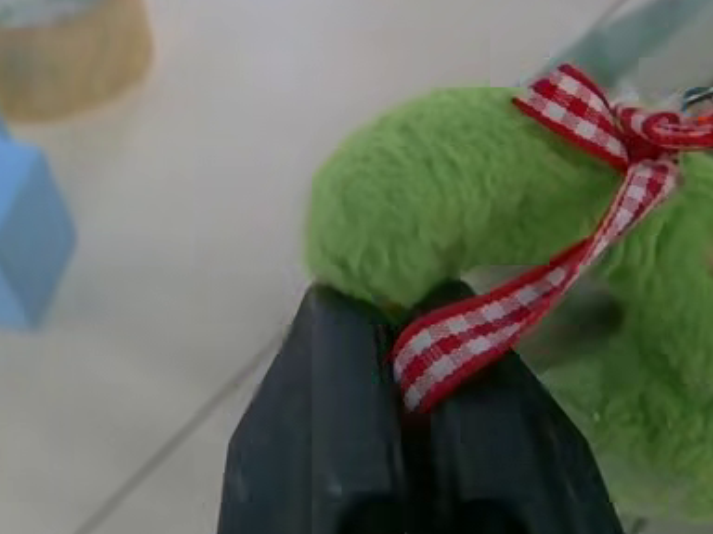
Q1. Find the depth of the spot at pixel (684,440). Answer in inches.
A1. roughly 3.5in

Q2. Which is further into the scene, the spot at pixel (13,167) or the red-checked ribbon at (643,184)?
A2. the spot at pixel (13,167)

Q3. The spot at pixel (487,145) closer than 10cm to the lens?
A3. yes

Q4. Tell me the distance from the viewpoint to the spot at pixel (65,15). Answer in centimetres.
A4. roughly 33.7cm

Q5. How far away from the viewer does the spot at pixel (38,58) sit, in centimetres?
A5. roughly 33.8cm

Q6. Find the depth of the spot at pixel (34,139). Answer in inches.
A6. roughly 13.8in

